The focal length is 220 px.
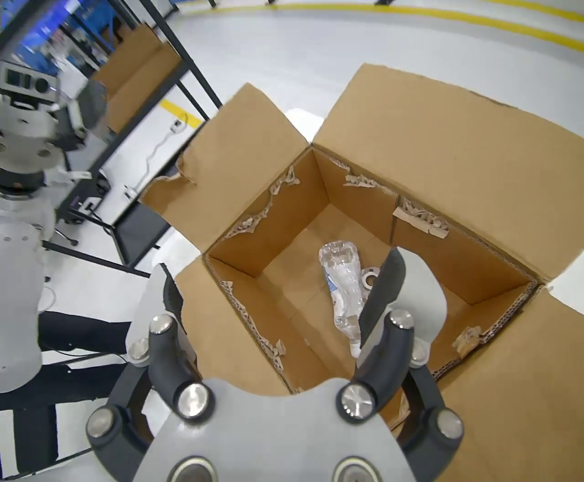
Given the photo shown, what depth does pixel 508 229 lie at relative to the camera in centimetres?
18.8

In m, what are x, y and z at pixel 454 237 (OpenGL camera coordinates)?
(0.175, 0.004, -0.225)

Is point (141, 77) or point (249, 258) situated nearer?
point (249, 258)

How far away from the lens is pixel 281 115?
0.32 meters

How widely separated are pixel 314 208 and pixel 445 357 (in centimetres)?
30.0

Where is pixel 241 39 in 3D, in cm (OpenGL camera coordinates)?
(-49.8, 219.5, -227.2)

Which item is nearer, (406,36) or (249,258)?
(249,258)

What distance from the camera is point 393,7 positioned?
5.218 feet

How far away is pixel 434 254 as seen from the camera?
0.28 meters

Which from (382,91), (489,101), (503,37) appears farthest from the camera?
(503,37)

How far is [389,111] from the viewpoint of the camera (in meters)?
0.27

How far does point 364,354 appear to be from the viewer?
78 millimetres

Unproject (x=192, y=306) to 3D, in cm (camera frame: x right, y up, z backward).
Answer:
(-12.4, -8.8, -29.1)

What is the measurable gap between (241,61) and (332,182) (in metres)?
2.45

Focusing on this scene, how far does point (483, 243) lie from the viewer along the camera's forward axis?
0.20 meters

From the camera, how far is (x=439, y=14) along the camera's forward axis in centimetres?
139.2

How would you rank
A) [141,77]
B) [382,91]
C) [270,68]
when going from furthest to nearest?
[270,68]
[141,77]
[382,91]

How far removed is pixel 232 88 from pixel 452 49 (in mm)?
1690

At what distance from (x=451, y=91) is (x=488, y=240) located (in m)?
0.17

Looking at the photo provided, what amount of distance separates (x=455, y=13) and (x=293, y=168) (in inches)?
84.22

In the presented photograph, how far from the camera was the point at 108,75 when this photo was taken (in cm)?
55.1

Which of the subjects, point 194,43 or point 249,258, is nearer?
point 249,258

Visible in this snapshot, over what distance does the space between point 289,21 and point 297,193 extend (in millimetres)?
2715
